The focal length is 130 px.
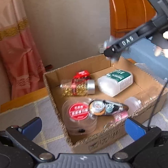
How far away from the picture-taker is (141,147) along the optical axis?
2.57 inches

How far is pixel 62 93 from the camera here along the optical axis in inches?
14.10

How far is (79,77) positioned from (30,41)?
529mm

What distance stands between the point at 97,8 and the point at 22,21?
2.355 feet

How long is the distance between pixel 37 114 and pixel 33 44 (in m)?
0.606

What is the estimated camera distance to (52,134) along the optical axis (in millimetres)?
293

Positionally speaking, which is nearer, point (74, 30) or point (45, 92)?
point (45, 92)

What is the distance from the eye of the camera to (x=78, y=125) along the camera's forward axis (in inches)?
9.89

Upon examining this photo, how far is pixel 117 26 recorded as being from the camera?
986 millimetres

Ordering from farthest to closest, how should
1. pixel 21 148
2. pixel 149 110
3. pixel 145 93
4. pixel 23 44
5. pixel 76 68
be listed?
pixel 23 44 → pixel 76 68 → pixel 145 93 → pixel 149 110 → pixel 21 148

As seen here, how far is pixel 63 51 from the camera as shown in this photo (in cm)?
114.0

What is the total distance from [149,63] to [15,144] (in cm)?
87.8

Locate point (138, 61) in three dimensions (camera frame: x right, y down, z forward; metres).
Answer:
(0.403, -0.166, 0.880)

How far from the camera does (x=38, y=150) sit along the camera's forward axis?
0.209ft

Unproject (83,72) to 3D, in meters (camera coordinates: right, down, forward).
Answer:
(-0.003, -0.037, 0.414)

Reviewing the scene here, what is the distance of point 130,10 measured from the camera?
95.7 cm

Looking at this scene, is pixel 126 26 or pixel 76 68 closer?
pixel 76 68

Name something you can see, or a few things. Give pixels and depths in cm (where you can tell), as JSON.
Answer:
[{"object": "red-lidded clear tub", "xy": [78, 112]}, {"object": "gold-filled jar", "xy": [78, 87], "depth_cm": 34.6}, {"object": "correction tape", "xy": [107, 108], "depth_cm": 26.5}, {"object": "open cardboard box", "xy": [102, 144], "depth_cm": 23.8}, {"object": "wooden headboard", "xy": [133, 6], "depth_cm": 95.3}, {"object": "green label", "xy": [120, 75], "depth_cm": 34.3}]
